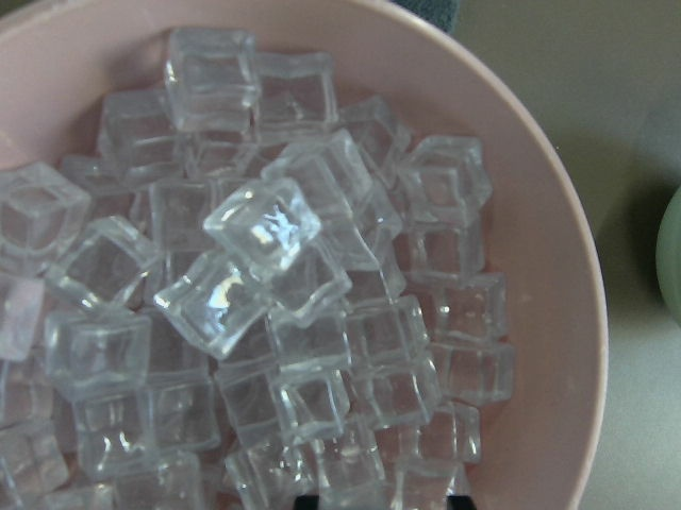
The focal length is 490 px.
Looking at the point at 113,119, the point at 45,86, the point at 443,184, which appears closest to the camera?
the point at 45,86

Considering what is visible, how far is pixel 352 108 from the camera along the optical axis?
15.5cm

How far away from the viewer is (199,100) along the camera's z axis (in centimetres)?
13.6

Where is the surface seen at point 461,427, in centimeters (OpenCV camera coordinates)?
(4.3, 6.3, 17.7)

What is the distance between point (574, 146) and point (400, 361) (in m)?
0.17

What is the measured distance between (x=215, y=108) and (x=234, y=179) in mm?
21

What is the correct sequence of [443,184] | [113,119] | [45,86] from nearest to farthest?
1. [45,86]
2. [113,119]
3. [443,184]

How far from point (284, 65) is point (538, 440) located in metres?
0.14

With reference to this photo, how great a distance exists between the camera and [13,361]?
0.13 meters

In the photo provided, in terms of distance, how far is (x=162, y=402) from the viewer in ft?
0.50

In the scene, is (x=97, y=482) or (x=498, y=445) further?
(x=498, y=445)

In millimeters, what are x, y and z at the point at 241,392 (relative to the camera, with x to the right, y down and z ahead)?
(-32, 45, 159)

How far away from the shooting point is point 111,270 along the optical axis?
142mm

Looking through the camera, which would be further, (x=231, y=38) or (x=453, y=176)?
(x=453, y=176)

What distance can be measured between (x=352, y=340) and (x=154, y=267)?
6.9 centimetres

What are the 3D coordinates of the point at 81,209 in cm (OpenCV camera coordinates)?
(-7.4, -1.3, 14.1)

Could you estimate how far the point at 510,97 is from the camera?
0.14m

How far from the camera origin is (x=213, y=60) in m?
0.13

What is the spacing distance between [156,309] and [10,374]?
0.04 metres

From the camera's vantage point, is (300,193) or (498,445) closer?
(300,193)

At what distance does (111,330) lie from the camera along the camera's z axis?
143mm

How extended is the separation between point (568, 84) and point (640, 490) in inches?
9.43

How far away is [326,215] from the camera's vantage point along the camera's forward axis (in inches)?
5.87
